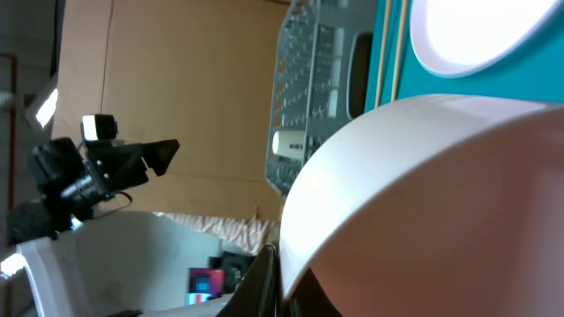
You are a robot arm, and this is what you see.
Looking through the camera, the surface at x=263, y=51 is about 1.04 m away.
From the lens, the surface at x=63, y=101 is about 0.96 m away.
A straight line from the surface at x=200, y=273 to the surface at x=231, y=194 would be 3.27 m long.
Of the surface at x=121, y=121 and the surface at x=200, y=273, the one nearer the lens is the surface at x=121, y=121.
